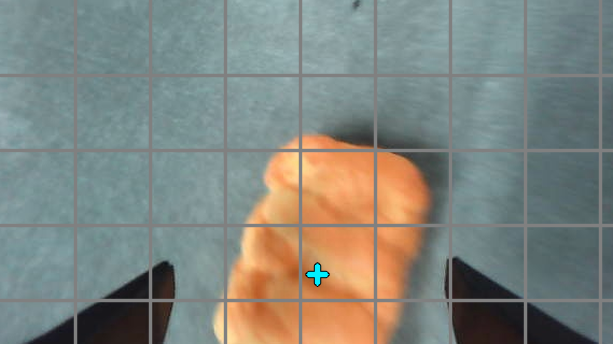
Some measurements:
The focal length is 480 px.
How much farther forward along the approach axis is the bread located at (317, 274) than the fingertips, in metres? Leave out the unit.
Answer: 0.023
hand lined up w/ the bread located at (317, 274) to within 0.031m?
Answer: yes
